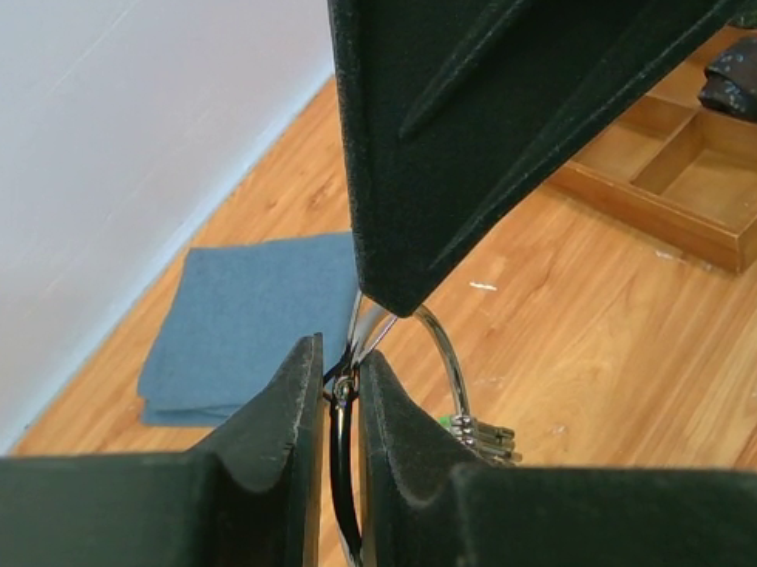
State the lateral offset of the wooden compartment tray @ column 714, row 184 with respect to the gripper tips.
Right by 28.3cm

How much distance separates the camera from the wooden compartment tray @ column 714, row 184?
Around 46.7cm

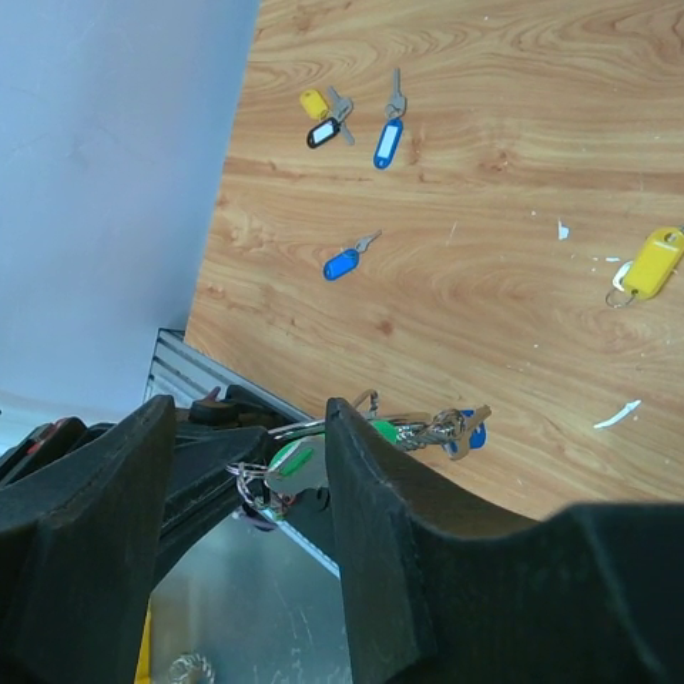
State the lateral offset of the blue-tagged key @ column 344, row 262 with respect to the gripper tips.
Right by 8.0cm

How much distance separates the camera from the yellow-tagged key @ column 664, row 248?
Around 35.1cm

